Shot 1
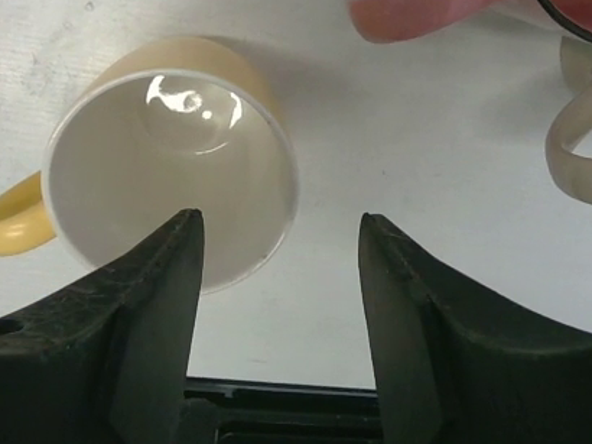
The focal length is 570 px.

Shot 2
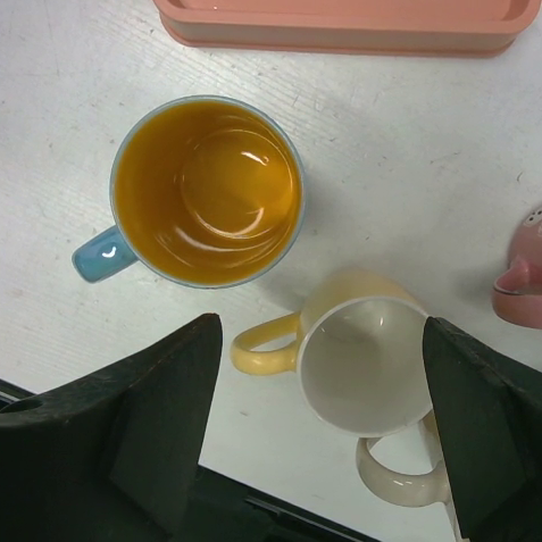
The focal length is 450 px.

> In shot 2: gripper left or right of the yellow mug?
left
